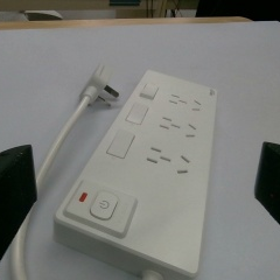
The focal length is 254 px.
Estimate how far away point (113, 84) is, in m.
0.31
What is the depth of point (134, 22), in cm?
54.8
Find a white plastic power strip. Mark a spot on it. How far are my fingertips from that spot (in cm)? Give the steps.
Where the fingertips would meet: at (140, 156), depth ~ 11.4 cm
White plastic power strip: at (146, 175), depth ~ 17.7 cm
Forward = object depth - fingertip depth = 17.7 - 11.4 = 6.3 cm
Right of the fingertips ~ 0.9 cm
Down from the fingertips ~ 1.7 cm
Straight-line distance = sqrt(forward**2 + right**2 + down**2) = sqrt(6.3**2 + 0.9**2 + 1.7**2) = 6.6 cm
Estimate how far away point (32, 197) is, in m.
0.09
